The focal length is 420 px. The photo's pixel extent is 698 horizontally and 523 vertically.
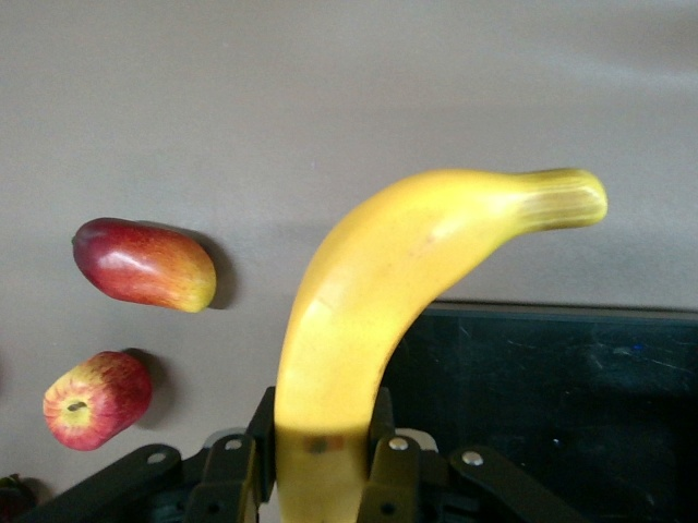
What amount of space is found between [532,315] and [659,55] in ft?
0.715

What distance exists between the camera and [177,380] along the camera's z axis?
1.244ft

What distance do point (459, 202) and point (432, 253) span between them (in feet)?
0.054

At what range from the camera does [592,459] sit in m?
0.336

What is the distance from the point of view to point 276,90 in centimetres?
35.2

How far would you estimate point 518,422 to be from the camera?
0.342 m

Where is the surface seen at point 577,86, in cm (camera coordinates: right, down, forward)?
(17.4, -13.9, 32.4)

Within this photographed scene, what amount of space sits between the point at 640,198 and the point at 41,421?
0.560 metres

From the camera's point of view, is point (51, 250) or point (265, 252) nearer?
point (265, 252)

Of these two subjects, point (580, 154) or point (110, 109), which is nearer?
point (580, 154)

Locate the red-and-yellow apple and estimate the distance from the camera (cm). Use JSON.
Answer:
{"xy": [97, 398], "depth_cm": 32.2}

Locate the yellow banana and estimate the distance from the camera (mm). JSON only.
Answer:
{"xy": [371, 295], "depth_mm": 120}

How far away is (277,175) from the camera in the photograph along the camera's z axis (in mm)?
356

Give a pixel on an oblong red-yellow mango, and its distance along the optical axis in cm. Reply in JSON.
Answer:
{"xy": [145, 264], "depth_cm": 31.9}

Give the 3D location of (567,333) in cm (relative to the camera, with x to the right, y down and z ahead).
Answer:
(17.1, 5.4, 33.4)

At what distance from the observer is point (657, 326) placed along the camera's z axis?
324mm

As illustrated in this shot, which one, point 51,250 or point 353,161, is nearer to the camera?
point 353,161

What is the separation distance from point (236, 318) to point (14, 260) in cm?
22.1

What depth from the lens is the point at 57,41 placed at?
0.373 meters

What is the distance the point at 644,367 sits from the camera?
0.328m
